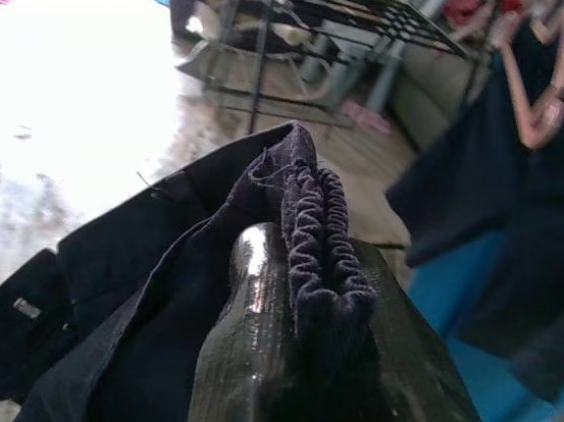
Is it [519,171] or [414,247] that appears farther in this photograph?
[414,247]

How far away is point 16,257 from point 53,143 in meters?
0.38

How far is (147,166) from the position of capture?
44.13 inches

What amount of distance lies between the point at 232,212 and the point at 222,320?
0.168ft

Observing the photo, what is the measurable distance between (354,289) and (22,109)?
1318mm

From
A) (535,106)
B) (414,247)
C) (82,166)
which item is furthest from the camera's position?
(82,166)

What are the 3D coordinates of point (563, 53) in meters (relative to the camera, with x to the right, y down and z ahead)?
(0.303, -0.170, 0.453)

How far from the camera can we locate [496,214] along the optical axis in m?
0.58

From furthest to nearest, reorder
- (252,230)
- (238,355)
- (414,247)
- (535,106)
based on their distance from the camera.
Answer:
(414,247)
(535,106)
(252,230)
(238,355)

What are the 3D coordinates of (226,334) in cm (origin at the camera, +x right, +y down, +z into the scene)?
(-0.8, 1.8, 6.0)

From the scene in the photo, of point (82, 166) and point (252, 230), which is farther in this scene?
point (82, 166)

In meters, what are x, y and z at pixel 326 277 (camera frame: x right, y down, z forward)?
(0.007, 0.011, 0.068)

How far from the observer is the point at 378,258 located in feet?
0.26

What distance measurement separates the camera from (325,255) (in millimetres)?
71

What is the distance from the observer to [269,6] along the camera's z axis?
0.83m

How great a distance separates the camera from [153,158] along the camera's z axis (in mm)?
1152

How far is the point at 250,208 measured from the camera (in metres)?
0.11

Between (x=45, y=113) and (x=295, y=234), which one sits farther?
(x=45, y=113)

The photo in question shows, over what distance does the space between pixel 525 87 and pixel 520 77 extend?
0.55 inches

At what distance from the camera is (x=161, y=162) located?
1.15 meters

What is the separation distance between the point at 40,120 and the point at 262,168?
4.000ft

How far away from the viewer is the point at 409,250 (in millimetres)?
752
